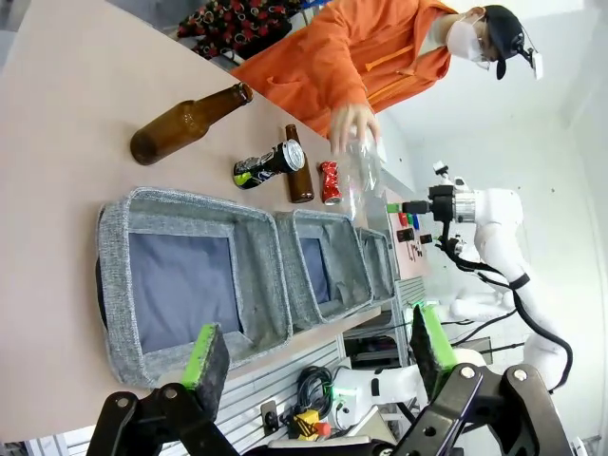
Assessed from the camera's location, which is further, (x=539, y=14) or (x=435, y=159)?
(x=435, y=159)

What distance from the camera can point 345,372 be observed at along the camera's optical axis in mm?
1054

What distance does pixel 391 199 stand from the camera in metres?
2.27

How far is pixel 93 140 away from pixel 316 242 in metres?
0.59

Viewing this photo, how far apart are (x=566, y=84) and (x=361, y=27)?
2.78 m

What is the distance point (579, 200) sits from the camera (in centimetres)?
264.3

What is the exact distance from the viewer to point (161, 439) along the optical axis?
92mm

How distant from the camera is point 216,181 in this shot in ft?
1.91

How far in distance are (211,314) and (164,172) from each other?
22.5 cm

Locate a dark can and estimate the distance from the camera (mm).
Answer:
[282, 159], 567 mm

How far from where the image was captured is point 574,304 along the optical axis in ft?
8.48

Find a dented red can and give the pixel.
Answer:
(331,180)

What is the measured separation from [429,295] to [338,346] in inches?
99.98

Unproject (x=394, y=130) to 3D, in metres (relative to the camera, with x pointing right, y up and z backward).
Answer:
(0.790, 0.903, -2.874)

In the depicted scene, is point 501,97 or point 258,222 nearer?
point 258,222

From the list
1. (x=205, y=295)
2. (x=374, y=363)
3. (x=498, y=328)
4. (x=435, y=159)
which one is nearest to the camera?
(x=205, y=295)

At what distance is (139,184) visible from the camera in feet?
1.42

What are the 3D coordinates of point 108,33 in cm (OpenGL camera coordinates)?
(-29.9, 30.4, -40.1)

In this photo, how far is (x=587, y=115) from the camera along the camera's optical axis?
7.473 ft
